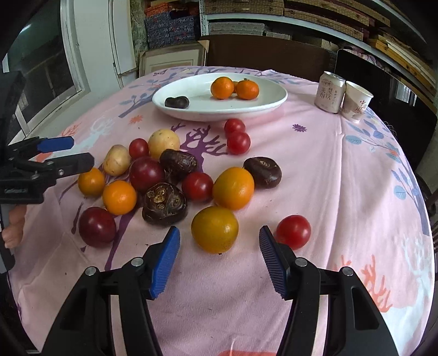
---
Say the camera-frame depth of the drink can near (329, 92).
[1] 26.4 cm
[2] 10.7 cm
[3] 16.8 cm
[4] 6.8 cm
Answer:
1
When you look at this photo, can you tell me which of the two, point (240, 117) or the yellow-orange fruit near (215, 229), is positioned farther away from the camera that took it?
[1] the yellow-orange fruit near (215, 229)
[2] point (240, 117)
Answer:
2
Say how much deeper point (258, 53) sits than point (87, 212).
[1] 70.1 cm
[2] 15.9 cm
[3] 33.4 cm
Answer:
1
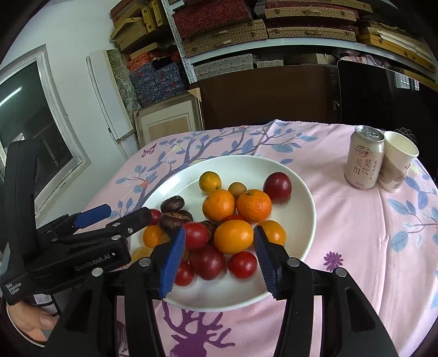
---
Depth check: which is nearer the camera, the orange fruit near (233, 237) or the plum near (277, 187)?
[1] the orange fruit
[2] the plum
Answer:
1
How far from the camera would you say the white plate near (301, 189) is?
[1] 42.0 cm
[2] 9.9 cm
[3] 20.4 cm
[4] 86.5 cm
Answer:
3
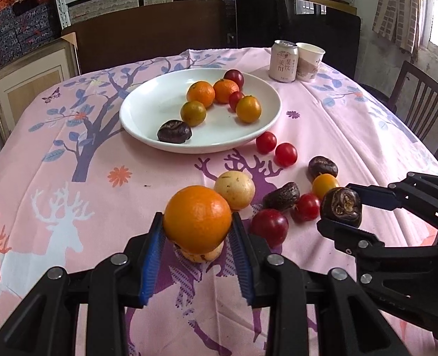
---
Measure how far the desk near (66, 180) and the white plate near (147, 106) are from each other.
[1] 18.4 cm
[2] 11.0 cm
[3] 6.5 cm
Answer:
1
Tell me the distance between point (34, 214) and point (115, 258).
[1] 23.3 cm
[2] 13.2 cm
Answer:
1
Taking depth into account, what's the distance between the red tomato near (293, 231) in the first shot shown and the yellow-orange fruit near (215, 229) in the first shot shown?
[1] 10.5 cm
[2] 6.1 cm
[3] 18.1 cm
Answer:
2
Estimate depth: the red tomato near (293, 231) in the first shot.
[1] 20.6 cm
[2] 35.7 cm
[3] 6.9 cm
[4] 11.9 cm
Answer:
4
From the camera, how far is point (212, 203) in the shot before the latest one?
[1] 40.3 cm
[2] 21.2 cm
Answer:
2
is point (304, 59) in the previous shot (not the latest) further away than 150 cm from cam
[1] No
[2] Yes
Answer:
1
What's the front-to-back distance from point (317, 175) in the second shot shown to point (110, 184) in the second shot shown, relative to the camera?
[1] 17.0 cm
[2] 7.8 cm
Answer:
1
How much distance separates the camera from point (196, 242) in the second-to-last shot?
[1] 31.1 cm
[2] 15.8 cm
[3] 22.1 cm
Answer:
2
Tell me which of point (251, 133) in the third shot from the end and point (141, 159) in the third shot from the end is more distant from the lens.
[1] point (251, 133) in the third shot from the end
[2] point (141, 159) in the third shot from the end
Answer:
1
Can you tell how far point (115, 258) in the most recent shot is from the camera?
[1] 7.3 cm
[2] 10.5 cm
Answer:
1
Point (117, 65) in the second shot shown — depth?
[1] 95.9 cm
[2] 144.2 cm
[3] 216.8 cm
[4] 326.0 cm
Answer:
1
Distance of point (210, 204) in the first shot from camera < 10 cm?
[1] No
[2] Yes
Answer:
1
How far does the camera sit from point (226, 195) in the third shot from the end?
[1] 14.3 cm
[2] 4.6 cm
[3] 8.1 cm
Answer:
1
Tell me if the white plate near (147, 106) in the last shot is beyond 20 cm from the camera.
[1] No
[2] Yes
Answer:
2
